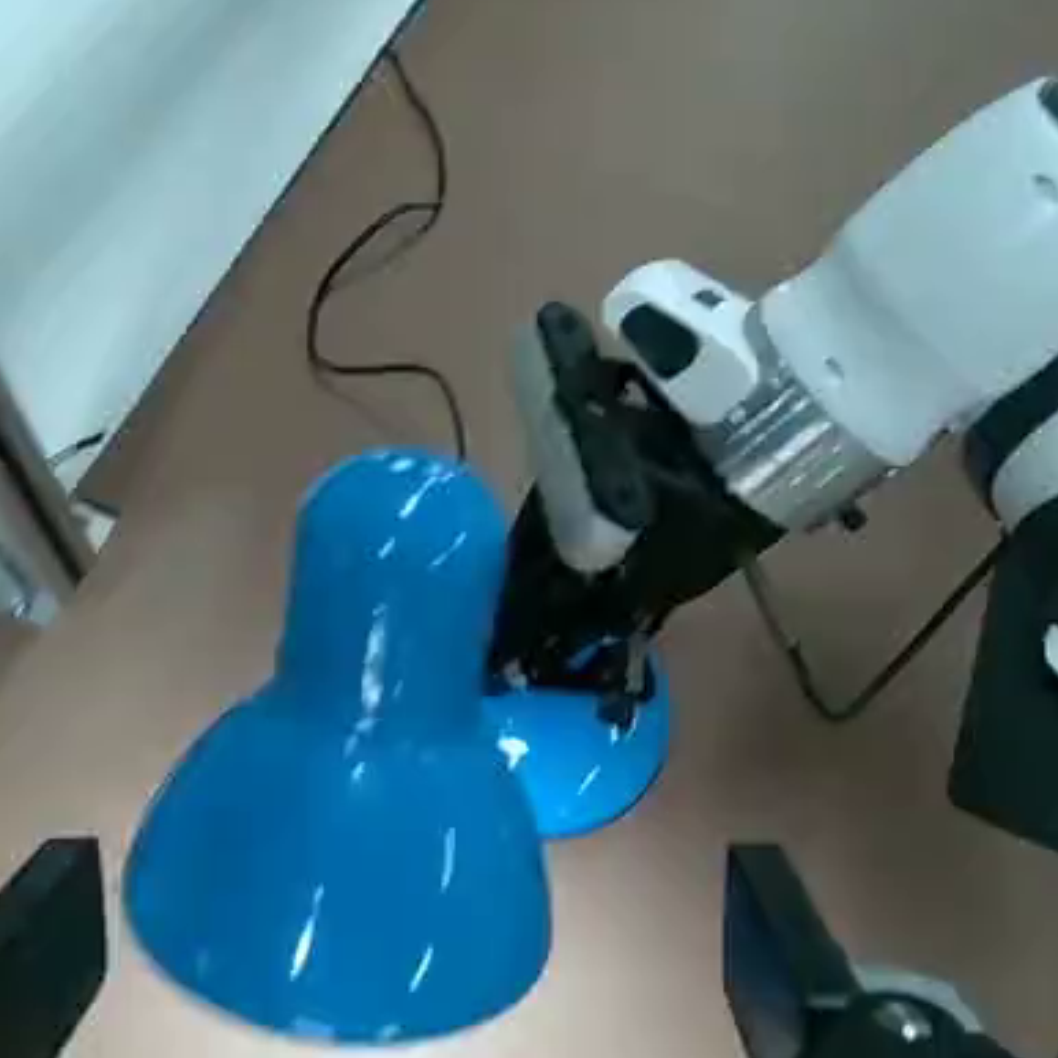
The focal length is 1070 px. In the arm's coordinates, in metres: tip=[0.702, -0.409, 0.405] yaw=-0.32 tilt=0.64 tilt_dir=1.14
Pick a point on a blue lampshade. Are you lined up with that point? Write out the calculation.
Blue lampshade: pixel (335, 875)
Going straight down, the gripper lands at: (414, 931)
Gap right in the picture ≈ -0.017 m
Gap up in the picture ≈ 0.010 m
Picture right, in the arm's axes = (cos(yaw), sin(yaw)) = (cos(-0.32), sin(-0.32)) = (0.949, -0.315)
Picture up, in the arm's axes = (-sin(yaw), cos(yaw)) = (0.315, 0.949)
Move = gap right × picture right + gap up × picture up = -0.017 × (0.949, -0.315) + 0.010 × (0.315, 0.949) = (-0.013, 0.015) m
Goal = tip + move = (0.702, -0.409) + (-0.013, 0.015) = (0.689, -0.394) m
Distance to move = √((-0.013)² + 0.015²) = 0.01985 m
Lined up (within 0.02 m)? 0.01985 < 0.02, so yes
